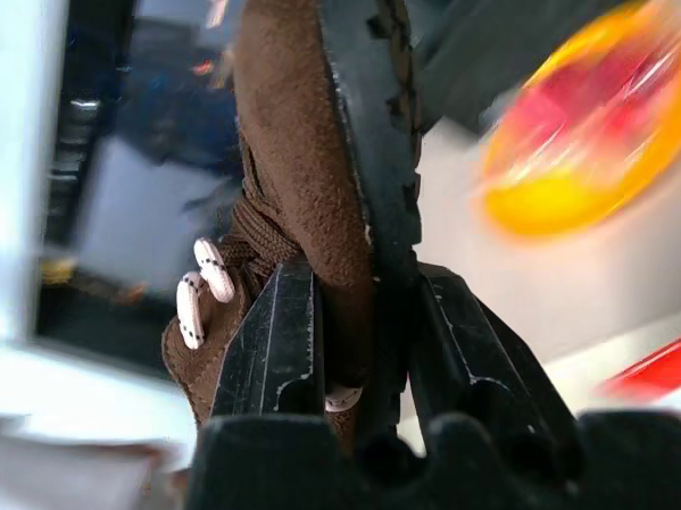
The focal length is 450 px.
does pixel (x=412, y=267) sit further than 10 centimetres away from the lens No.
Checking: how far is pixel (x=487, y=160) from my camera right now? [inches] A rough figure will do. Maybe 16 inches.
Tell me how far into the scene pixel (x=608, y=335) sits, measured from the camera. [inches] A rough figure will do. 11 inches or so.
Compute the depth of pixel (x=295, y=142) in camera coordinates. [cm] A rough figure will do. Maybe 7 centimetres.
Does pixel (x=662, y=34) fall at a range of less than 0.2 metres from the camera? No.
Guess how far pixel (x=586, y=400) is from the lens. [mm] I'd say 266 millimetres.
